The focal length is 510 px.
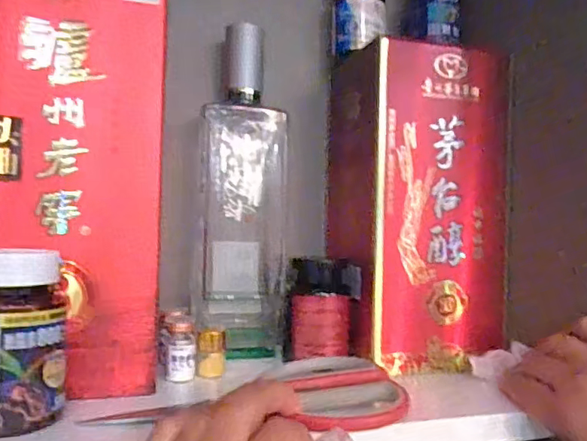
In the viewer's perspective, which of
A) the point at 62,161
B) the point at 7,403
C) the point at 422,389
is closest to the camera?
the point at 7,403

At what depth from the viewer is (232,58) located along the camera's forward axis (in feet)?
1.453

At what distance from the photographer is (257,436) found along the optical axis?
0.794 ft

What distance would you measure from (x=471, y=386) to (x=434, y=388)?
0.087ft

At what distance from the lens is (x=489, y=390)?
0.364 metres

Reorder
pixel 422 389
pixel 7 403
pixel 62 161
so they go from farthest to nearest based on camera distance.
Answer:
pixel 422 389 > pixel 62 161 > pixel 7 403

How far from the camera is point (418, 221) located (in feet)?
1.283

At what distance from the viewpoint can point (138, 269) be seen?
332 mm

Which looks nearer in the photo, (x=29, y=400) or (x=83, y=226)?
(x=29, y=400)

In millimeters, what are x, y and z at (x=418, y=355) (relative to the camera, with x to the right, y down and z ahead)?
(96, 104, 391)

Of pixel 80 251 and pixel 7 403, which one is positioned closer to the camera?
pixel 7 403

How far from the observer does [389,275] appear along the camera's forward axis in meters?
0.386

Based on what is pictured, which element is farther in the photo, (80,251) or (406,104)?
(406,104)

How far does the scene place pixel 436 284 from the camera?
0.395 metres

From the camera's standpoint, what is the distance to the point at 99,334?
32.4 centimetres

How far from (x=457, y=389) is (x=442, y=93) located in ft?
0.735

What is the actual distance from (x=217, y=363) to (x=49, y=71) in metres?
0.228

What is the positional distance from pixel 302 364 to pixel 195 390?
8.1 cm

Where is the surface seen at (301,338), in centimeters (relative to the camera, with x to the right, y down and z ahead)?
(0.6, 9.1, 39.5)

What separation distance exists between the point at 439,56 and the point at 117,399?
33.5 centimetres

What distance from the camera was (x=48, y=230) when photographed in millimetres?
313

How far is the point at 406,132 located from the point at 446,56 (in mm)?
68

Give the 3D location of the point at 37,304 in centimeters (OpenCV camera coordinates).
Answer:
(-14.1, 4.6, 28.2)
